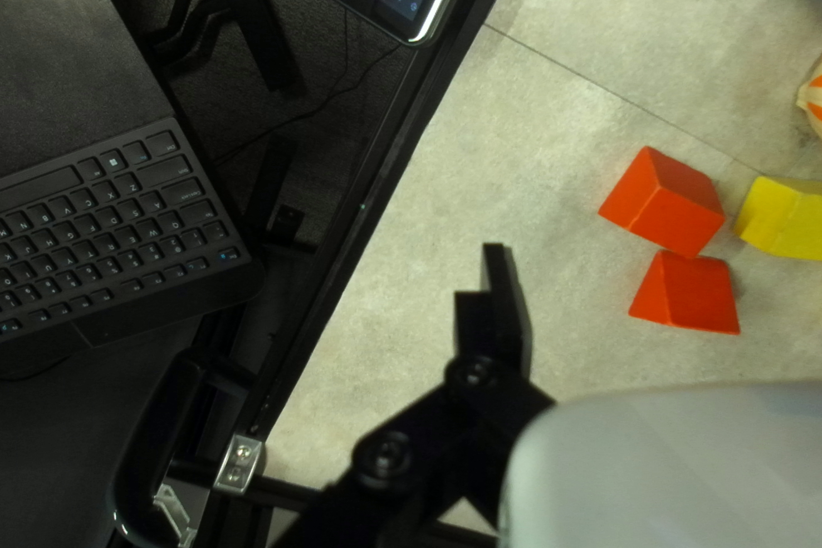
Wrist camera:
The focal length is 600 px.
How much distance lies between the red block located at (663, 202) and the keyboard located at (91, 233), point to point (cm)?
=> Around 42.5 cm.
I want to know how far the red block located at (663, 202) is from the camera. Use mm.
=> Its depth is about 263 mm.
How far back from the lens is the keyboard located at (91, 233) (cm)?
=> Approximately 47.1 cm.
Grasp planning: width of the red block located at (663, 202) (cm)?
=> roughly 4.8 cm
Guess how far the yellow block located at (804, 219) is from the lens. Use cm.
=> 26.7 cm from the camera.
